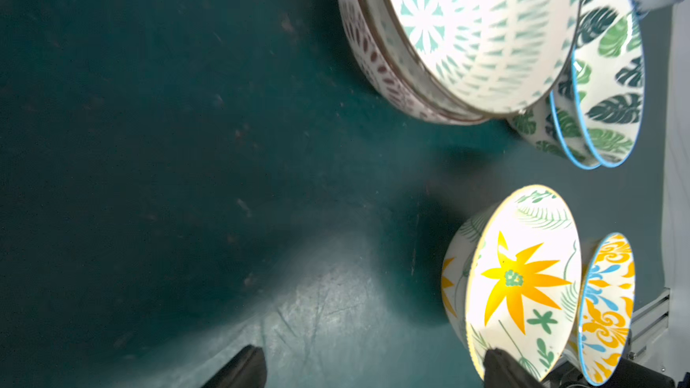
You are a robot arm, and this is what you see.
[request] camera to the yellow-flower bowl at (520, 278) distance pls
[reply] ~207 mm
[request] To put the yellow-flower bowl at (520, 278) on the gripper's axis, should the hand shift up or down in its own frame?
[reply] down
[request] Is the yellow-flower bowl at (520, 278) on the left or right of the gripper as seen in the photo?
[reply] right
